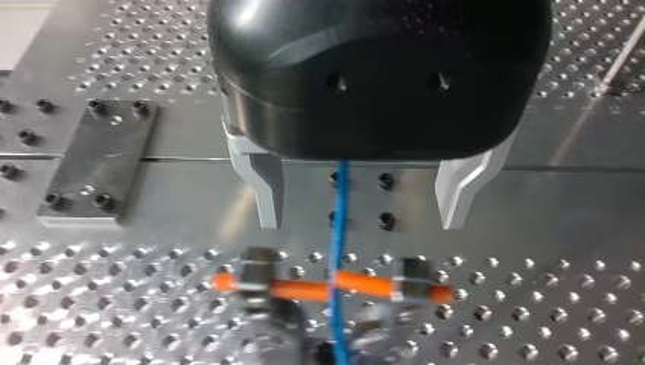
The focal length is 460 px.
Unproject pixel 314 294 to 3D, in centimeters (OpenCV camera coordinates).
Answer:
(-0.2, 1.7, 8.0)

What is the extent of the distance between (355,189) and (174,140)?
0.129m

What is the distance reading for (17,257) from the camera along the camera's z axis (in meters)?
0.265

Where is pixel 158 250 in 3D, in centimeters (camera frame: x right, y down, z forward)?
(-9.8, 3.1, 26.8)

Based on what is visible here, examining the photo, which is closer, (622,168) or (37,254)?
(37,254)

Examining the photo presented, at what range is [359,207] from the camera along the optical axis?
284 mm

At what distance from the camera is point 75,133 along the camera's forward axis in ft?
1.032

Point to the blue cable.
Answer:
(339, 221)

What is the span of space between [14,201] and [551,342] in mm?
321

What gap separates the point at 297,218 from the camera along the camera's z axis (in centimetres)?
28.0

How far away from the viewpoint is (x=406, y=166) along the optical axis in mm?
303

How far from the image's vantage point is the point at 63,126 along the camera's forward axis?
324 millimetres

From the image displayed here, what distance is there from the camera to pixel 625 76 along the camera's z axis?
35.2 centimetres

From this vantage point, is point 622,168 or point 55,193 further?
point 622,168

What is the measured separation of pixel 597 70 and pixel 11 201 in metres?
0.422

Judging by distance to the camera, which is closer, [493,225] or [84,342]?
[84,342]

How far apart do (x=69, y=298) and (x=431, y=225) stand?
20.7cm

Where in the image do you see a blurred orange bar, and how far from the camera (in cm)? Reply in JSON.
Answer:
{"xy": [365, 285], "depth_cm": 8.1}

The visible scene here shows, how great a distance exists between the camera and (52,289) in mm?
254
